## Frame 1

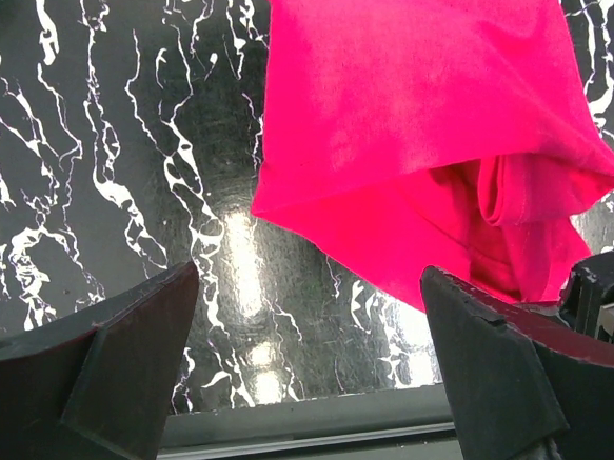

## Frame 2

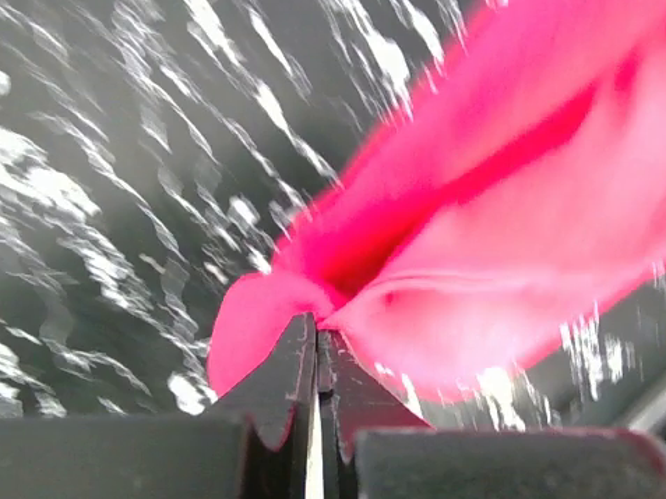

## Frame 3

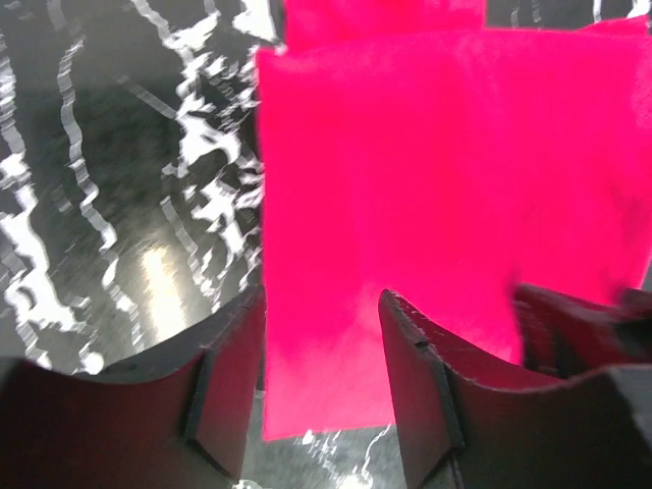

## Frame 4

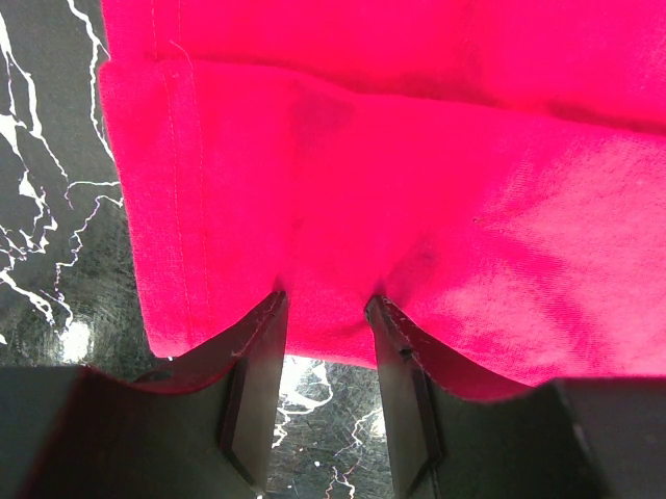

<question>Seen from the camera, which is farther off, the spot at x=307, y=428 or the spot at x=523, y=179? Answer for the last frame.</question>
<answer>The spot at x=307, y=428.</answer>
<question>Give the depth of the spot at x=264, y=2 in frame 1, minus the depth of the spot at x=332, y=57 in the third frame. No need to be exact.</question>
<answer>92 millimeters.</answer>
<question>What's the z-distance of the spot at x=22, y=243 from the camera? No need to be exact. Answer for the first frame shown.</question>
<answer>About 313 millimeters.</answer>
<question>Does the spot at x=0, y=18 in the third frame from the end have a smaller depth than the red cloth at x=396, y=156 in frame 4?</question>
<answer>No.</answer>
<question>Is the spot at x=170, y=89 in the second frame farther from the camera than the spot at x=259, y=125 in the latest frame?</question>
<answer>Yes.</answer>
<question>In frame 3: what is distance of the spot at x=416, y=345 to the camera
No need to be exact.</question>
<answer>About 93 millimeters.</answer>
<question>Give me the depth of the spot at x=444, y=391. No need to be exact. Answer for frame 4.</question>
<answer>About 62 millimeters.</answer>
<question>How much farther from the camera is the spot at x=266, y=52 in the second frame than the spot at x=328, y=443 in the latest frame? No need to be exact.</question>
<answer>295 millimeters.</answer>
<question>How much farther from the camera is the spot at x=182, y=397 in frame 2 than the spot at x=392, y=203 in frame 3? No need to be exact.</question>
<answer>198 millimeters.</answer>
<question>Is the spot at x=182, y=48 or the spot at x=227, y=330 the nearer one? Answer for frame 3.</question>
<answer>The spot at x=227, y=330.</answer>
